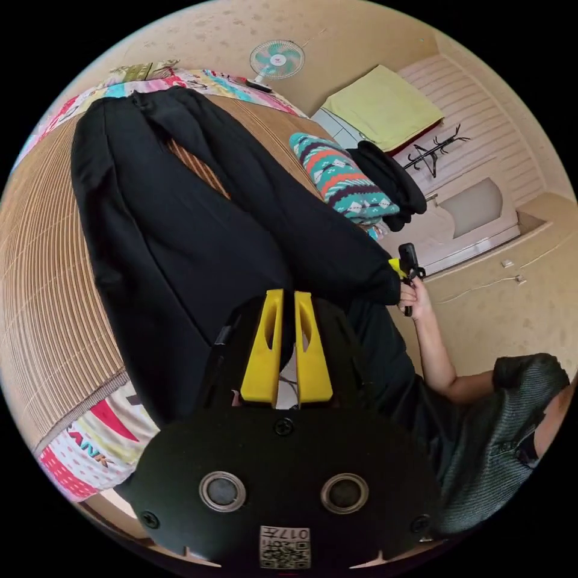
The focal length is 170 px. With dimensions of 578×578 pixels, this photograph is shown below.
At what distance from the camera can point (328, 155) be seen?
1.176ft

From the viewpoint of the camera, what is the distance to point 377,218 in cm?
44.1

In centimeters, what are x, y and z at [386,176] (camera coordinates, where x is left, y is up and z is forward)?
(-30.8, 38.8, 42.5)

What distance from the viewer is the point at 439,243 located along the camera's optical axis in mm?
1334

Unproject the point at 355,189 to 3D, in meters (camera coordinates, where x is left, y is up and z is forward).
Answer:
(-0.153, 0.257, 0.352)

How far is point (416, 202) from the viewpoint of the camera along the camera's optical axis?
413 millimetres

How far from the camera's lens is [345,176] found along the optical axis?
35.3cm

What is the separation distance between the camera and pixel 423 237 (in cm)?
141.5

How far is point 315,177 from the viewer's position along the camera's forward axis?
1.273 ft

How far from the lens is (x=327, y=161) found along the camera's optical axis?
0.358 m

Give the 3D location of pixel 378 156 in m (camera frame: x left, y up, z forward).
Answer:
(-0.288, 0.466, 0.415)

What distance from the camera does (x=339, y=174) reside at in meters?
0.354
